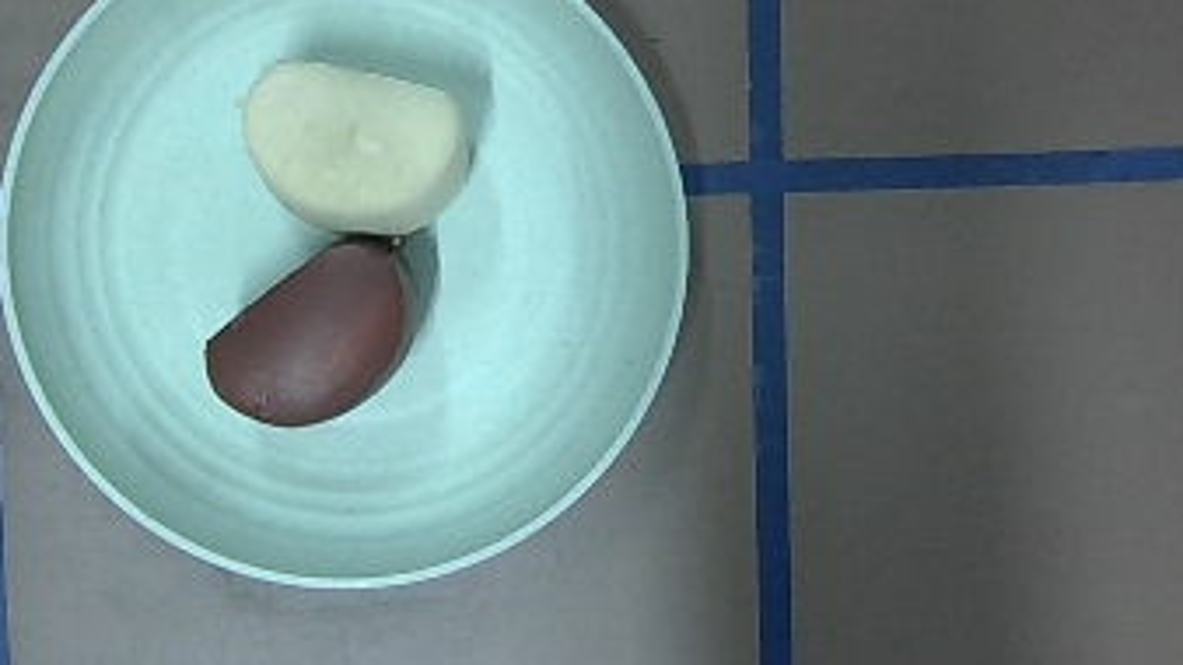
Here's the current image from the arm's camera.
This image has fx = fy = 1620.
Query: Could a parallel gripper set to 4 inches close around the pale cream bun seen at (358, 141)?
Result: yes
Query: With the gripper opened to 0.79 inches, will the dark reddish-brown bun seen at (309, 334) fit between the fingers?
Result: no
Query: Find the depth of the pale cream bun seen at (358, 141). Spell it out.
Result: eighteen inches
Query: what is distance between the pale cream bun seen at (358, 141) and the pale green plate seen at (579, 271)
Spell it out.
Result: three inches
